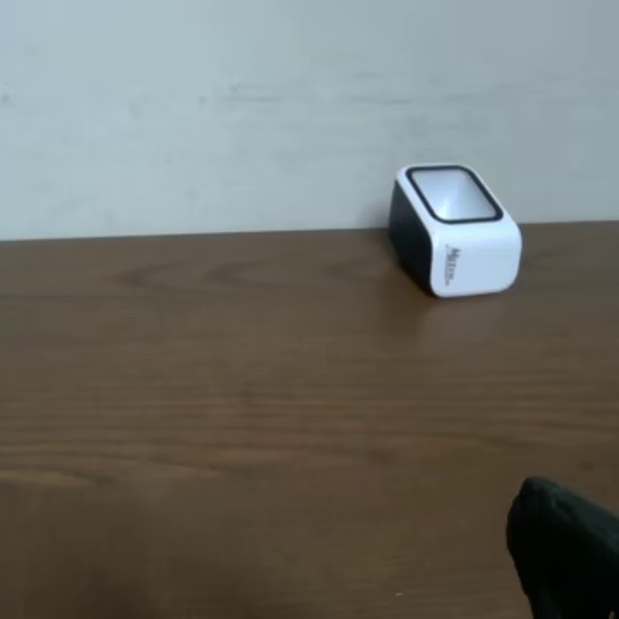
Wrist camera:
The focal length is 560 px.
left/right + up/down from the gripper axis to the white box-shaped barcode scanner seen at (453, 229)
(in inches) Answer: right: 7.0 inches, down: 2.9 inches
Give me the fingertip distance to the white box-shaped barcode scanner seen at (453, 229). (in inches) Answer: 16.8 inches
